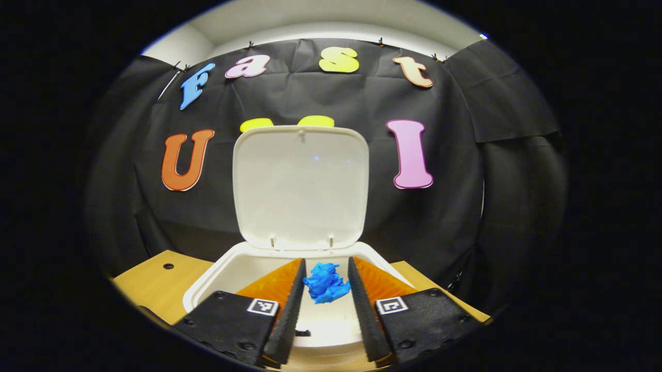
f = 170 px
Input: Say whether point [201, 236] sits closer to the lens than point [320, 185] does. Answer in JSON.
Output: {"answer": false}
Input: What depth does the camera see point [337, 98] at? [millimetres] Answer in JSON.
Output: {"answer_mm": 546}
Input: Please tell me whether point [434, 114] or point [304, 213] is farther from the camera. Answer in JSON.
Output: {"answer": "point [434, 114]"}
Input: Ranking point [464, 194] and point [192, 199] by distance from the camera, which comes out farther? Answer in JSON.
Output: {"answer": "point [464, 194]"}
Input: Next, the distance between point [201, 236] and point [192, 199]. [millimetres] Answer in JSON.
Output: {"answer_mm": 166}
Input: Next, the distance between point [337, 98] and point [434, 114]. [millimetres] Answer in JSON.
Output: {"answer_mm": 435}
